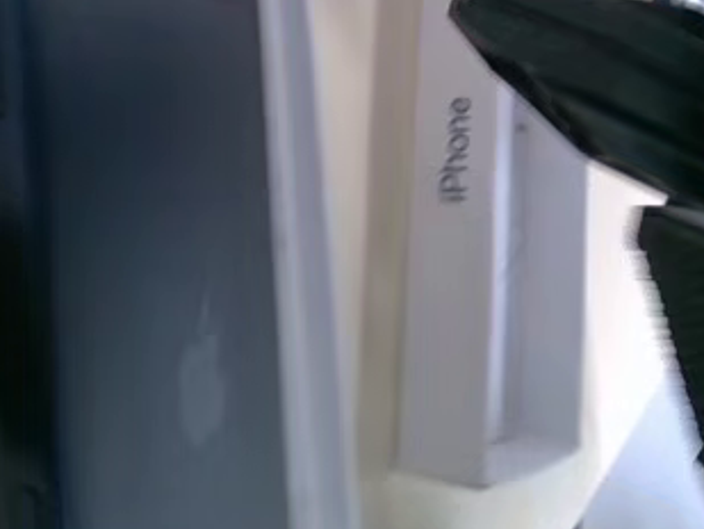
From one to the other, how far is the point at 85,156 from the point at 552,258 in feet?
0.918

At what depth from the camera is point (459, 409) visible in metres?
0.263

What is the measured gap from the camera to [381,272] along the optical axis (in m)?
0.258

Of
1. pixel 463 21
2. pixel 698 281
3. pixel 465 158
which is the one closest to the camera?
pixel 698 281

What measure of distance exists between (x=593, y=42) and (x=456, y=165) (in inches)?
3.87

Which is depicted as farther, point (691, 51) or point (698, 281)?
point (691, 51)

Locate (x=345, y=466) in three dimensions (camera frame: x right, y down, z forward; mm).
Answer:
(-2, 42, 199)

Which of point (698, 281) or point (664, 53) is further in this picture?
point (664, 53)

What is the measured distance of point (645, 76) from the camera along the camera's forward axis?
169mm

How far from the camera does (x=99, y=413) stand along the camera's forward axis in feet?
0.315

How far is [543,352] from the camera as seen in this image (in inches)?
13.84

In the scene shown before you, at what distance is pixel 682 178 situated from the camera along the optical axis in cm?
17.5

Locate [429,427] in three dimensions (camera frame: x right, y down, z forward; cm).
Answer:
(2.1, 4.6, 26.8)

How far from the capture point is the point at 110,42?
97 mm

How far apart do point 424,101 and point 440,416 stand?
91mm

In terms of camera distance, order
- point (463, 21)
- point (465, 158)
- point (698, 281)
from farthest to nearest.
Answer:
1. point (465, 158)
2. point (463, 21)
3. point (698, 281)

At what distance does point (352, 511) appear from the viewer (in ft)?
0.658

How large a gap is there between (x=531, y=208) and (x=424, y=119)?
0.322ft

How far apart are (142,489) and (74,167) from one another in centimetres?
3.8

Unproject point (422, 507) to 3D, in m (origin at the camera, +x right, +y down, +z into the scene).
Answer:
(0.021, 0.074, 0.291)

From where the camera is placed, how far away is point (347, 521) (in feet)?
0.657

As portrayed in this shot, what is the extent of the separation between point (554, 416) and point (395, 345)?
10.8cm

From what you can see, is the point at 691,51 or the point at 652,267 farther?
the point at 691,51
